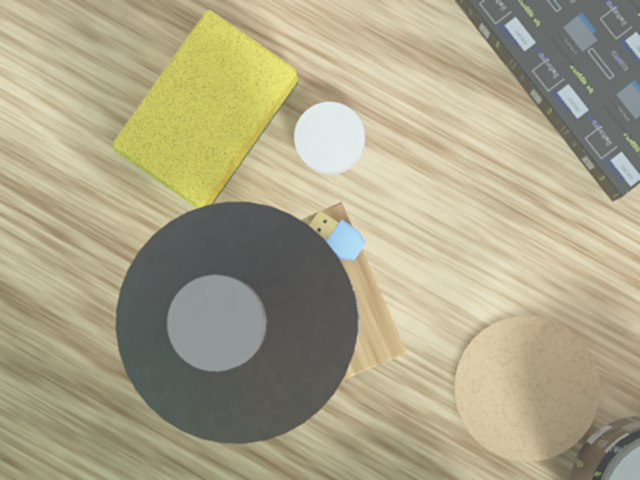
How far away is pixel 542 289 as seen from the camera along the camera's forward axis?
962mm

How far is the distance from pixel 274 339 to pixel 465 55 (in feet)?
1.627

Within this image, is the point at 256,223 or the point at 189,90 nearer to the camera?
the point at 256,223

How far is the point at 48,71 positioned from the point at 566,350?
369 millimetres

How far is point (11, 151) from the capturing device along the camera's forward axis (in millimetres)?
976

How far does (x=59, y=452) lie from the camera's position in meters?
0.966

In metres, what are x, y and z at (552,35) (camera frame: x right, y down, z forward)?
(0.140, -0.123, 0.932)

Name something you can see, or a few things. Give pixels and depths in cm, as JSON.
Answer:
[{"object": "bottle", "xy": [236, 322], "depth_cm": 48.1}, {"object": "coaster", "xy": [527, 388], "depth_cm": 95.5}]

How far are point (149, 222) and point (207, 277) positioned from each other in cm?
49.5

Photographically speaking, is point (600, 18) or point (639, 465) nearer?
point (639, 465)

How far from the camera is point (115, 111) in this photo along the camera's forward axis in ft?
3.201

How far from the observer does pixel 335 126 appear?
3.123ft

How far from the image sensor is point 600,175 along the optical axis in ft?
3.077

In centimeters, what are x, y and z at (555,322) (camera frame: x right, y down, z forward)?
(14.6, 5.1, 95.7)

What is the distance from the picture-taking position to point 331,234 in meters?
0.785

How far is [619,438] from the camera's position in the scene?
2.875ft

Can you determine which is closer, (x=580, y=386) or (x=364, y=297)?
(x=364, y=297)

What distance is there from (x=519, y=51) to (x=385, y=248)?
14.7 centimetres
